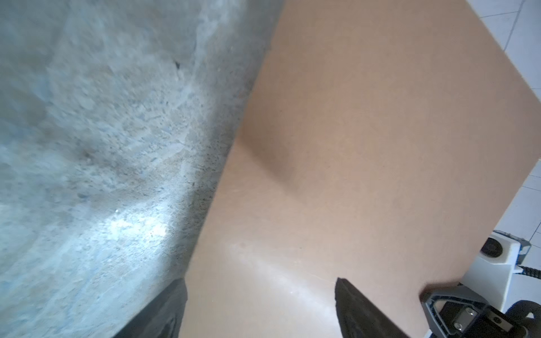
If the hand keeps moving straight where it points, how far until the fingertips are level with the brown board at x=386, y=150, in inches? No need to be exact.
3
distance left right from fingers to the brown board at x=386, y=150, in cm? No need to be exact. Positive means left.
-10
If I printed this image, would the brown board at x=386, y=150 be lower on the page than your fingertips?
no
